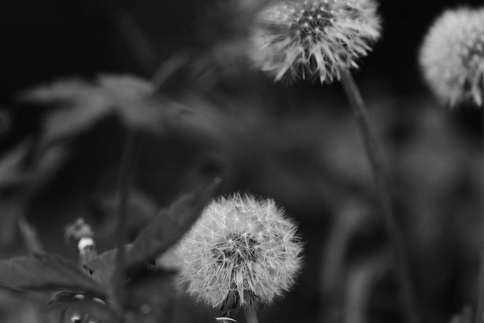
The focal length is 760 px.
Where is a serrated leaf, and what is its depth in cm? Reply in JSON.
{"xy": [96, 104], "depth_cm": 33.1}
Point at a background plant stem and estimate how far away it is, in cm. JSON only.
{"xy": [123, 213], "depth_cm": 28.4}
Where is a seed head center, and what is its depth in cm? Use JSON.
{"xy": [236, 250], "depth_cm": 23.9}
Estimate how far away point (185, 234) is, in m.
0.25
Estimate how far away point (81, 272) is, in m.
0.24
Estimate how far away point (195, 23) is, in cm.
36.7
